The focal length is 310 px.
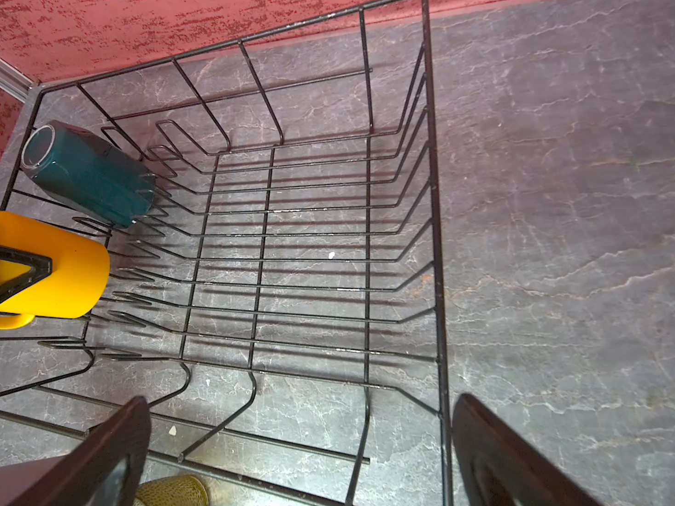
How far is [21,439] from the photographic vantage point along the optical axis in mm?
343

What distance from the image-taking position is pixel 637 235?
288mm

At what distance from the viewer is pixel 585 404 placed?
0.873 ft

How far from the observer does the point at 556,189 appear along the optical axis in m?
0.31

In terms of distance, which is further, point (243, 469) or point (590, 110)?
point (590, 110)

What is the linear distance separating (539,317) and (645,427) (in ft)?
0.29

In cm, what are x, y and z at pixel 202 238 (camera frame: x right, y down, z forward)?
(-16.8, -1.7, 36.4)

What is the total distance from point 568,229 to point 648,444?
151 millimetres

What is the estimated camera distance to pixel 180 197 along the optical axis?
0.39 meters

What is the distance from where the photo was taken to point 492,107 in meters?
0.34

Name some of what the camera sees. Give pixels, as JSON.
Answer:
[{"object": "dish rack", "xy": [436, 237]}]

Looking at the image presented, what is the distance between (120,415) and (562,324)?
31.3 centimetres

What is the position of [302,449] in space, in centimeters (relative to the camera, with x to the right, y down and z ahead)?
(-3.4, 16.7, 28.7)

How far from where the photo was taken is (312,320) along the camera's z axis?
0.32 meters

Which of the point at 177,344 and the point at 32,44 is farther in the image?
the point at 32,44

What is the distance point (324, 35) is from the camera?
41.3 centimetres

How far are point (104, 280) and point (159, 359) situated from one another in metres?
0.10

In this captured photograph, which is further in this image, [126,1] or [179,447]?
[126,1]
